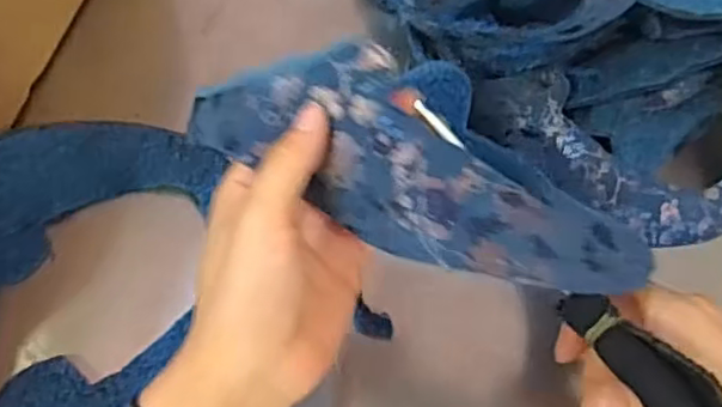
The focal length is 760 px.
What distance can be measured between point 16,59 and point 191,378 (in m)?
0.27

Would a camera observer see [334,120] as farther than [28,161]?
No

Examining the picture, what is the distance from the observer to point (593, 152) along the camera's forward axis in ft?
1.38

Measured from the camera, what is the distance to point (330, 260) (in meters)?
0.33

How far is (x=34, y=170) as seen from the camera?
42.8 cm

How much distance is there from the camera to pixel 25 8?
450 mm

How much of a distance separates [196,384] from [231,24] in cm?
31.5

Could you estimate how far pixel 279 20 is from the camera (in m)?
0.53

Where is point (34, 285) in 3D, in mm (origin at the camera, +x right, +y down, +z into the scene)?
(-181, 45, 421)

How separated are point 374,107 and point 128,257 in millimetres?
202

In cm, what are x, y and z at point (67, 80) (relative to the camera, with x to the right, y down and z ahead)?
(-19.0, -7.9, 49.2)

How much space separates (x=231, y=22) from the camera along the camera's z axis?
1.740 feet

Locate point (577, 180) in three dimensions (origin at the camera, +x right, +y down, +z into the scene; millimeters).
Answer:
(121, -13, 422)

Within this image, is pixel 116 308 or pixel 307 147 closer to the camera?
pixel 307 147

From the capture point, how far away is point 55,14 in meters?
0.49

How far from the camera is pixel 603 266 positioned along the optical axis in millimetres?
298

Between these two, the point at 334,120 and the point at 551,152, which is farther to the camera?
the point at 551,152

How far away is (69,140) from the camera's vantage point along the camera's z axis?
43.3 cm

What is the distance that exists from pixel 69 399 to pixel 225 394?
0.429ft

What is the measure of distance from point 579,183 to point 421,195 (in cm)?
16.3

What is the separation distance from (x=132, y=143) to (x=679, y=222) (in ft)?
1.03
